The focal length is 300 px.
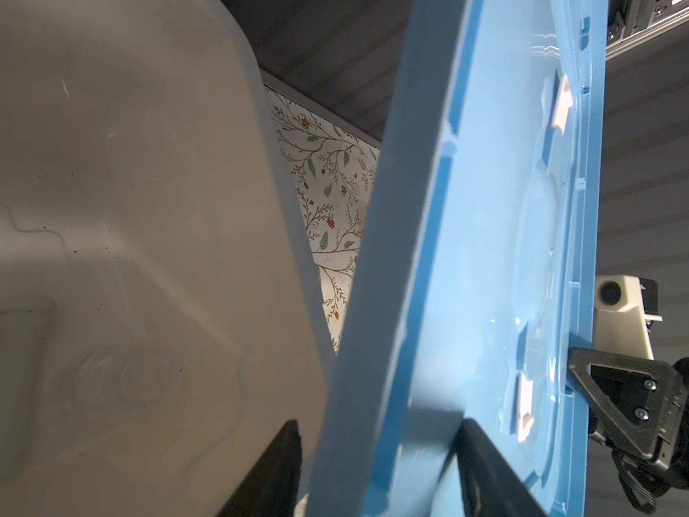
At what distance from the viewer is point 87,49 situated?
16.8cm

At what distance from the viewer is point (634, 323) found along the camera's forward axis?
225 mm

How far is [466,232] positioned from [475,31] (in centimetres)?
4.1

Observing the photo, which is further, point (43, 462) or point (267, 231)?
point (43, 462)

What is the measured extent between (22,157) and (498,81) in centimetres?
30.2

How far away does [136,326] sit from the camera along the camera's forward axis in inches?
10.25

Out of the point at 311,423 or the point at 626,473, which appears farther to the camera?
the point at 626,473

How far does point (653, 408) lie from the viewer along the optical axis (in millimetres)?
187

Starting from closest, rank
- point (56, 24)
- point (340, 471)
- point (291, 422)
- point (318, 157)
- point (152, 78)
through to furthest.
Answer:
point (340, 471) < point (291, 422) < point (56, 24) < point (152, 78) < point (318, 157)

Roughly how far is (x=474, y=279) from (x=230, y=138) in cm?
15.5

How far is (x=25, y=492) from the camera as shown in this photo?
0.661 feet

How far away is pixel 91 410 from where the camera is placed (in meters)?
0.230

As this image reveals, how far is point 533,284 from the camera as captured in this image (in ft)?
0.458

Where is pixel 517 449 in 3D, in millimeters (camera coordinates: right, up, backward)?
(80, -82, -129)

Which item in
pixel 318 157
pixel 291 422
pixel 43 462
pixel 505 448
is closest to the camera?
pixel 291 422

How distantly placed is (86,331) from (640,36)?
755 millimetres

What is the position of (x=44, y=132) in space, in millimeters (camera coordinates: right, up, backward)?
(-213, 84, -246)

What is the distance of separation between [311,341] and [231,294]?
0.205ft

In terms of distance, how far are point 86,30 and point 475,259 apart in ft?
0.652

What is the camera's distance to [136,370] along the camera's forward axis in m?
0.254

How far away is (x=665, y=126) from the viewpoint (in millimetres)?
415

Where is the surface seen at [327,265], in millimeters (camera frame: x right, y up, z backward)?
(-21, -10, -442)
